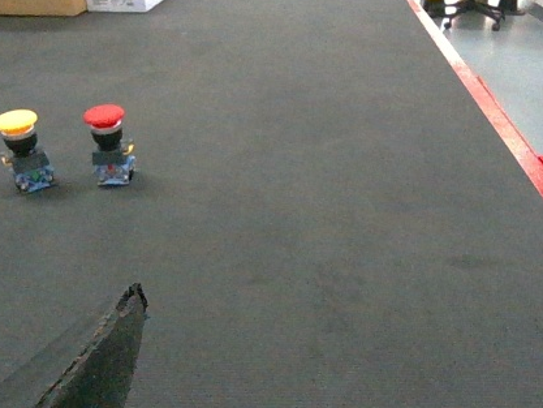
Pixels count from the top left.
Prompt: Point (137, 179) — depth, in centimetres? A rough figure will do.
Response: 57cm.

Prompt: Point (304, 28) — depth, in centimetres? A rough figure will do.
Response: 107cm.

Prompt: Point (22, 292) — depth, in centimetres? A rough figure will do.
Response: 43cm.

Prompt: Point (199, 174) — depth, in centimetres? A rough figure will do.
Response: 58cm.

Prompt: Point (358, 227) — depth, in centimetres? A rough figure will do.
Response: 49cm.

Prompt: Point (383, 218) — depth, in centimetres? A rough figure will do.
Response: 50cm.

